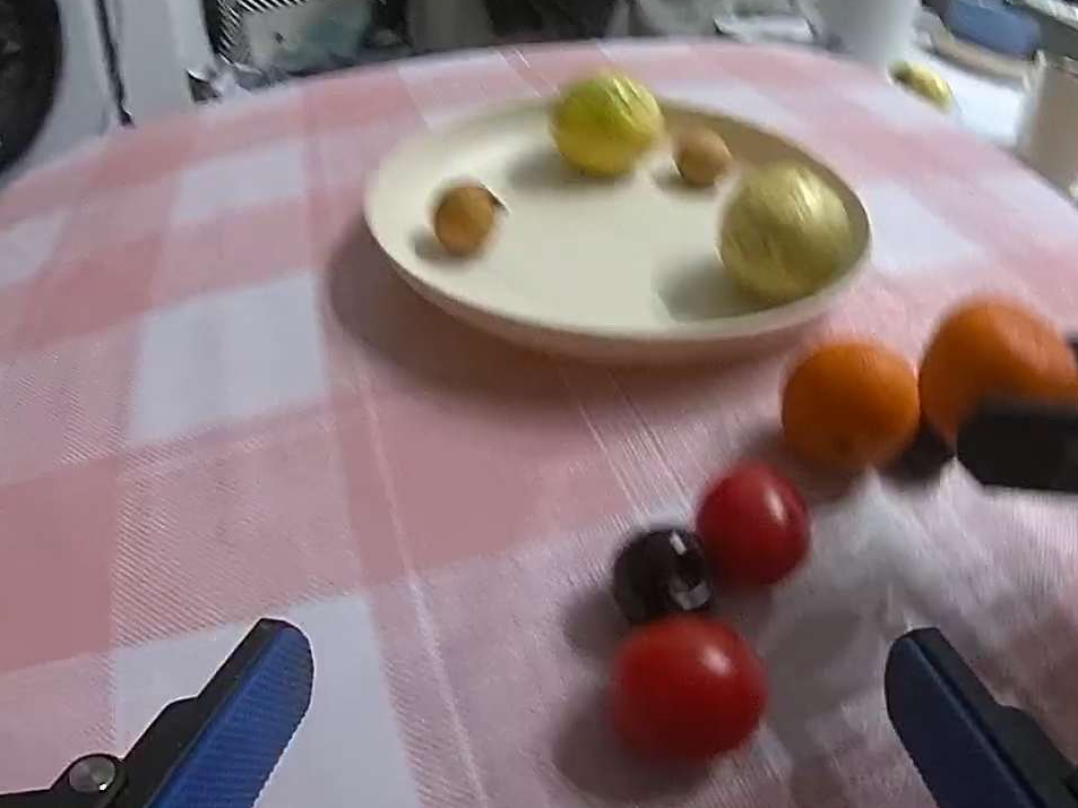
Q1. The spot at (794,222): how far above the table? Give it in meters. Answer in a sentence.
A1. Its height is 0.043 m.

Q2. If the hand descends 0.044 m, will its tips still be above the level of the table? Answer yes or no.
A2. no

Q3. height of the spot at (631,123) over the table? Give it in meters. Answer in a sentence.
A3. It's 0.036 m up.

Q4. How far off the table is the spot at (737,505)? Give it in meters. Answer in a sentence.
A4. It's 0.023 m up.

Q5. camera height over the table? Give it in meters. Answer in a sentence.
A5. It's 0.150 m up.

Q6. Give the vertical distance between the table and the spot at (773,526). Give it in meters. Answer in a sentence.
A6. Its height is 0.023 m.

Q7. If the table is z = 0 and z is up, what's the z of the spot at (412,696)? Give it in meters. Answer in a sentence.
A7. It's 0.000 m up.

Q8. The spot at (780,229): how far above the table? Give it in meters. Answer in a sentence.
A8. Its height is 0.040 m.

